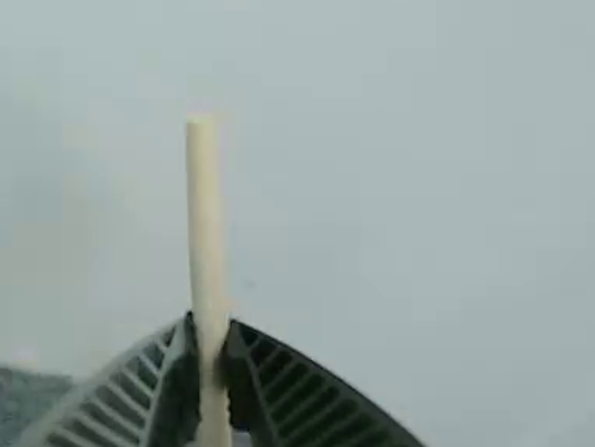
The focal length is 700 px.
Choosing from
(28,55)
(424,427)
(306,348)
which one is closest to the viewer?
(28,55)

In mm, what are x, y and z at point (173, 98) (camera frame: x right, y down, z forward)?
(-65, -66, 369)

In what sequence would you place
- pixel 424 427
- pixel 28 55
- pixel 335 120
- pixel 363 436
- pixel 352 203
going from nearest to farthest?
pixel 363 436 → pixel 28 55 → pixel 335 120 → pixel 352 203 → pixel 424 427

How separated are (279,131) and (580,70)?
19.0 centimetres

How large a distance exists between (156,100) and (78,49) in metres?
0.048

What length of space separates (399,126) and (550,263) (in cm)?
21.1

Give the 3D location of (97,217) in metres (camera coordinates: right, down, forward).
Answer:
(-0.116, -0.004, 0.404)

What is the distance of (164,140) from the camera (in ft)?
1.256

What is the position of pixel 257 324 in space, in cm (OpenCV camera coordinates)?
(-2.9, 7.3, 50.6)

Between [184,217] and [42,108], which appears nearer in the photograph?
[42,108]

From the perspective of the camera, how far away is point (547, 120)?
459 millimetres

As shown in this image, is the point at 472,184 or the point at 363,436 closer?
the point at 363,436

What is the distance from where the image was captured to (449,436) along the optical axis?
0.699 meters

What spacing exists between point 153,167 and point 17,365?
0.590 ft

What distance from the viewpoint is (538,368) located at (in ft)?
2.166

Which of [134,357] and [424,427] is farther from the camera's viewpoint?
[424,427]

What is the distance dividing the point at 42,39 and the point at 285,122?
137 millimetres

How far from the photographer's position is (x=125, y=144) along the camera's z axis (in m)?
0.377

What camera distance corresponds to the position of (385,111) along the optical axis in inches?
16.36

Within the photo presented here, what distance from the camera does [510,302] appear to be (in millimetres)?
581

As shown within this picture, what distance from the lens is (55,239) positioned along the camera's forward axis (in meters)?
0.405

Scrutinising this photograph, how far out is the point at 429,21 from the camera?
384 mm

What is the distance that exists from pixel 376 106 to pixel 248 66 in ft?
0.275
